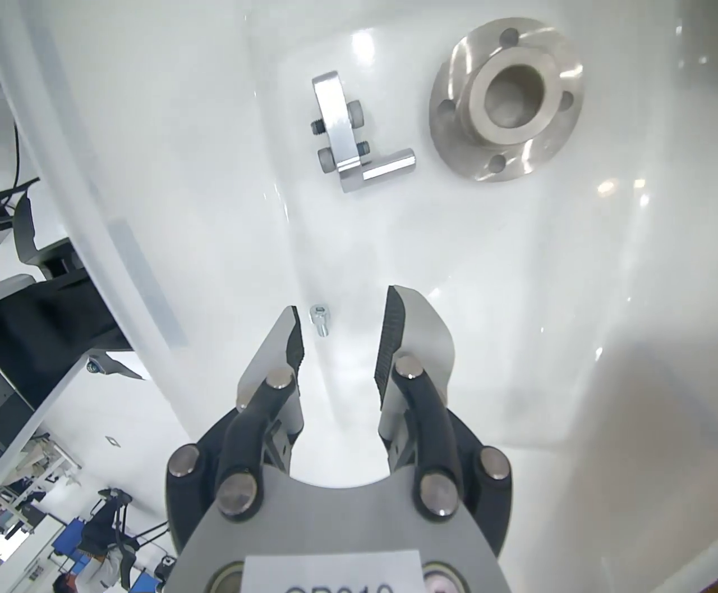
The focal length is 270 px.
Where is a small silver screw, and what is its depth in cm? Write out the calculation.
Position in the image: (320, 311)
Endpoints: (319, 304), (319, 336)
Span in the image = 336 - 304 = 32 px
Actual span ≈ 2.3 cm
Distance = focal length × actual span / span in the image = 270 × 2.3 / 32 = 19.4 cm
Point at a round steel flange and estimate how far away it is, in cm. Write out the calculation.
Position in the image: (507, 95)
Endpoints: (506, 18), (506, 179)
Span in the image = 179 - 18 = 161 px
Actual span ≈ 5.8 cm
Distance = focal length × actual span / span in the image = 270 × 5.8 / 161 = 9.7 cm
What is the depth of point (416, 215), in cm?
13.7
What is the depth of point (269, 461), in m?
0.07
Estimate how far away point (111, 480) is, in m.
1.77
